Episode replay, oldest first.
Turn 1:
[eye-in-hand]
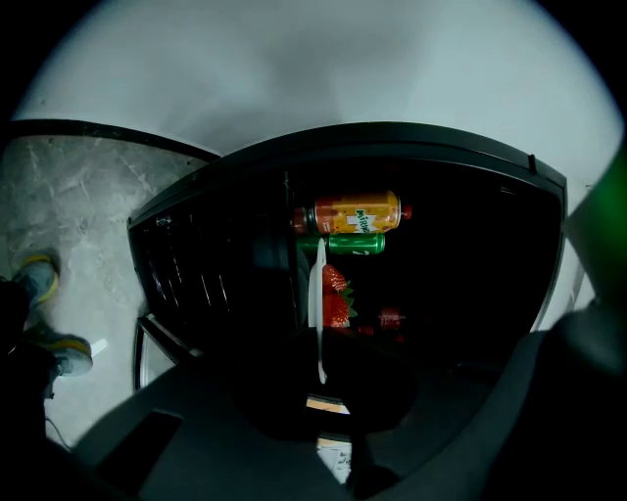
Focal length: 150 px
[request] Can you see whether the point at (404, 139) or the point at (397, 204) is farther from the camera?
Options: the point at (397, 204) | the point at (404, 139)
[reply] the point at (397, 204)
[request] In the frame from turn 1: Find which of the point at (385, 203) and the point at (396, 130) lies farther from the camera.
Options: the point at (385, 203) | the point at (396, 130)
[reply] the point at (385, 203)
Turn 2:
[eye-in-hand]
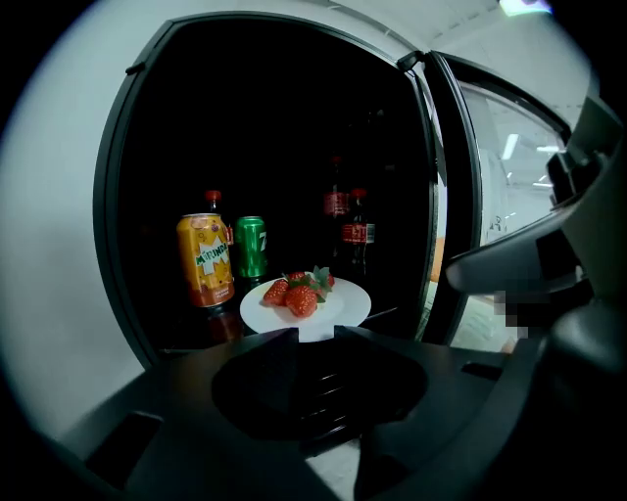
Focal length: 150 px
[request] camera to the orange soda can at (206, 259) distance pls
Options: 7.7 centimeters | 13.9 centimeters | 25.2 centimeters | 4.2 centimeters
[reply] 13.9 centimeters
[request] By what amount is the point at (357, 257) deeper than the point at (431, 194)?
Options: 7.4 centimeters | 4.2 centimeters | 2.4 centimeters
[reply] 7.4 centimeters
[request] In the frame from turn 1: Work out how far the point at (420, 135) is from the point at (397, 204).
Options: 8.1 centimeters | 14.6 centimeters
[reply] 8.1 centimeters
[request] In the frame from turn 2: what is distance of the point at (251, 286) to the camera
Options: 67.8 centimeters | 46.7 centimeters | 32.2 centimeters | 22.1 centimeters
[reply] 22.1 centimeters
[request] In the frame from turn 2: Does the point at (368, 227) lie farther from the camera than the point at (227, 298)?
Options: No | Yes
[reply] Yes
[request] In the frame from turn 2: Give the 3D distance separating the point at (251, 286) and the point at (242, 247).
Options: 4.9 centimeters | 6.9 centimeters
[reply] 6.9 centimeters
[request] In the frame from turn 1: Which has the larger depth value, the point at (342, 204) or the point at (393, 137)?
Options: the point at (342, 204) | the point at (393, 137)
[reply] the point at (342, 204)
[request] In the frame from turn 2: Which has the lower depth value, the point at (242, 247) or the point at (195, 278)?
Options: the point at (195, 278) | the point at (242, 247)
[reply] the point at (195, 278)
